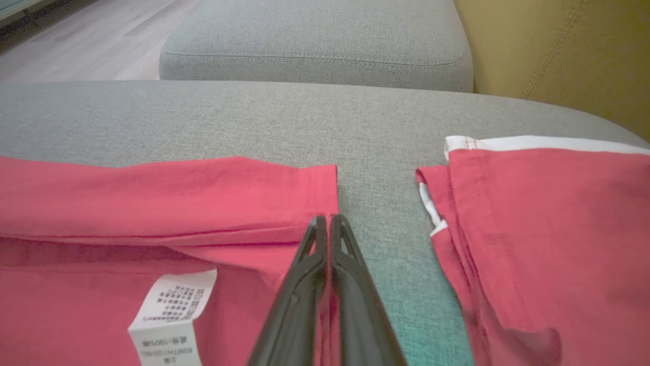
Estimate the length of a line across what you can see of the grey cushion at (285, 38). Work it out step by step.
Actual size ≈ 50.4 cm
Edge pixels: (170, 34), (469, 46)
Size in the image = √((469 - 170)² + (46 - 34)²) = 299 px
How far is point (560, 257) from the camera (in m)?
0.097
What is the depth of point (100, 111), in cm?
23.4
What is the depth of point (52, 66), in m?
1.176
